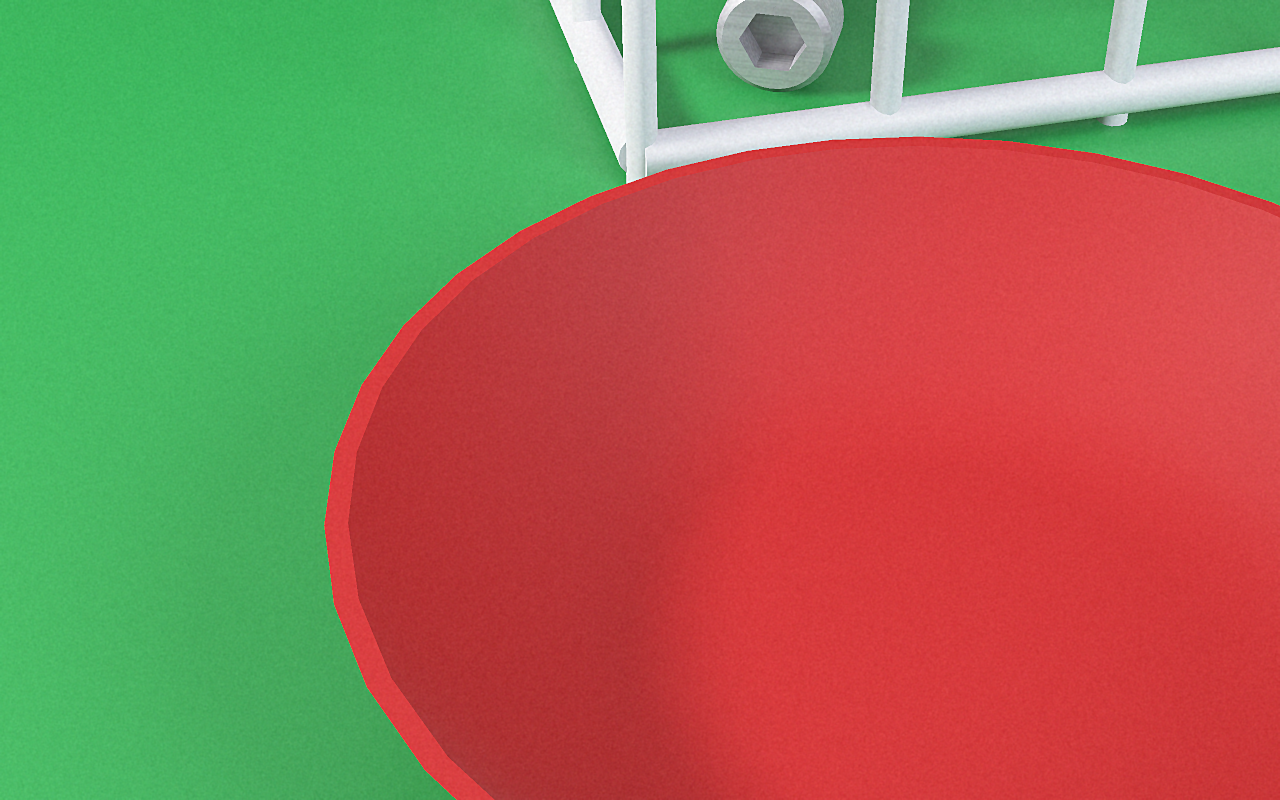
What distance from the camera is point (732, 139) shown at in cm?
35.6

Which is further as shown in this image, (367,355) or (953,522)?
(367,355)

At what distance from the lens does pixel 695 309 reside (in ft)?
0.966

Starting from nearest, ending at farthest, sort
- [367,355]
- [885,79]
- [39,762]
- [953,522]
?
[39,762], [953,522], [367,355], [885,79]

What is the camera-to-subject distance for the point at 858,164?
30.1 cm

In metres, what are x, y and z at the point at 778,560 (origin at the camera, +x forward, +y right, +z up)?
(0.270, 0.021, -0.024)

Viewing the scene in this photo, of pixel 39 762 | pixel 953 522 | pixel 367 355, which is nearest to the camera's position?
pixel 39 762

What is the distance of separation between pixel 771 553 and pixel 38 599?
0.359 feet

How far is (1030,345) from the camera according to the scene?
29.6cm

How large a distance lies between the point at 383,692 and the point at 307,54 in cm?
23.1

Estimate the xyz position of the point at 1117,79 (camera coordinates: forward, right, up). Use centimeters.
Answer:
(36.8, 9.6, 6.5)

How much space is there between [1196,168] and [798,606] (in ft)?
0.499

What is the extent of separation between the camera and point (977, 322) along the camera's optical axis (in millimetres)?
299

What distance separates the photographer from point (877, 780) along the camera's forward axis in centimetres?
23.7

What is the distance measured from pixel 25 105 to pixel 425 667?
21.9cm

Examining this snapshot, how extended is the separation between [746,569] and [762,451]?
0.087 feet

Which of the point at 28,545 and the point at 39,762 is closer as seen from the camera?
the point at 39,762

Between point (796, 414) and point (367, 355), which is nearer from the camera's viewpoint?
point (796, 414)

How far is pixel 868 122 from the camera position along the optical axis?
0.360m

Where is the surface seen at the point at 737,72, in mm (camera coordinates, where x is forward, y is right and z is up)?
(386, 21, 69)

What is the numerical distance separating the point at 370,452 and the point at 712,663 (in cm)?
5.6

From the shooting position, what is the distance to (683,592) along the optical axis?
0.870 ft

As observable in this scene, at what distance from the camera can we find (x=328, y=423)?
0.304 meters
